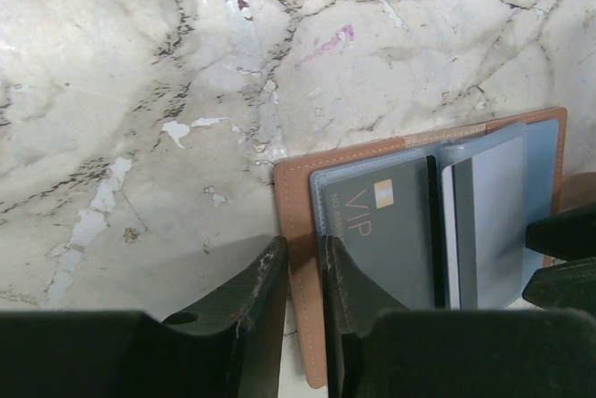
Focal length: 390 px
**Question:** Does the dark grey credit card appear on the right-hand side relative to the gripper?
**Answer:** yes

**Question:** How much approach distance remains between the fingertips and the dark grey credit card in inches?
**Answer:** about 0.8 inches

